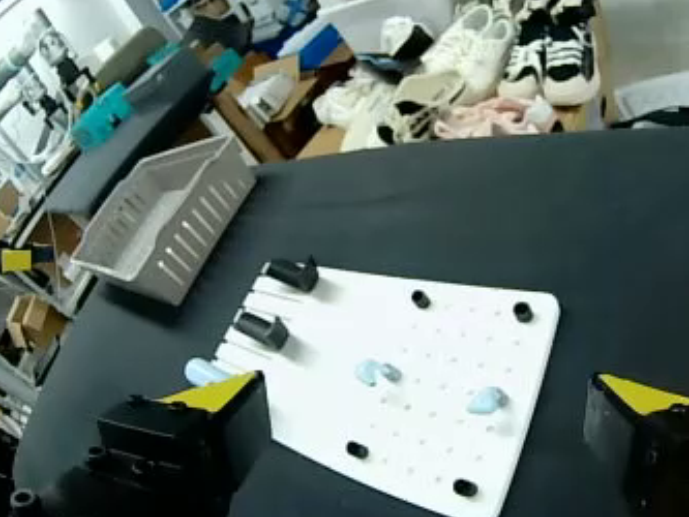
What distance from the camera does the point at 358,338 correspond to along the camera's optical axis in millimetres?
338

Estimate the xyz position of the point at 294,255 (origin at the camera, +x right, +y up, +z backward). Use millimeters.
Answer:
(-52, 3, -458)

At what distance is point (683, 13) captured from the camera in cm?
142.4

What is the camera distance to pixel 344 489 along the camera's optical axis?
0.27 metres

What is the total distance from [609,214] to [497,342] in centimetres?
13.3

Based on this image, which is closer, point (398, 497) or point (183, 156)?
point (398, 497)

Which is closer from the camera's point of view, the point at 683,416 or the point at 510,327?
the point at 683,416

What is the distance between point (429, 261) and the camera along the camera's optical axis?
0.36 metres

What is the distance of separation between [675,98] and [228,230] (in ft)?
4.93

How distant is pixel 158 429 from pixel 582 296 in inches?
10.65

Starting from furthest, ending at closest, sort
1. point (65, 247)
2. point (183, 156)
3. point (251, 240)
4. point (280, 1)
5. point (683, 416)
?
1. point (280, 1)
2. point (65, 247)
3. point (183, 156)
4. point (251, 240)
5. point (683, 416)

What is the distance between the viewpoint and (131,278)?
1.559 ft

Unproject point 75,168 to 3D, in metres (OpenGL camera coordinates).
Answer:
(-1.505, 0.440, -2.041)

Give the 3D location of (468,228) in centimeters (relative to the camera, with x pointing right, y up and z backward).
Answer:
(10.3, 2.5, -35.3)

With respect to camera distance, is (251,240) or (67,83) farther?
(67,83)

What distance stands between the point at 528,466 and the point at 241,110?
5.274 ft

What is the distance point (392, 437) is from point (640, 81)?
1.76m

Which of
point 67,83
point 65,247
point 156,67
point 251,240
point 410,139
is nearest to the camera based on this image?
point 251,240

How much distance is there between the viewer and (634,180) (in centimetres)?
28.6

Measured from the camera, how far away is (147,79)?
1397 mm

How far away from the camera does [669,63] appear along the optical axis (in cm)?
130.7

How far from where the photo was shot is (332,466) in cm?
28.4

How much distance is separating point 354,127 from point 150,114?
3.272 feet
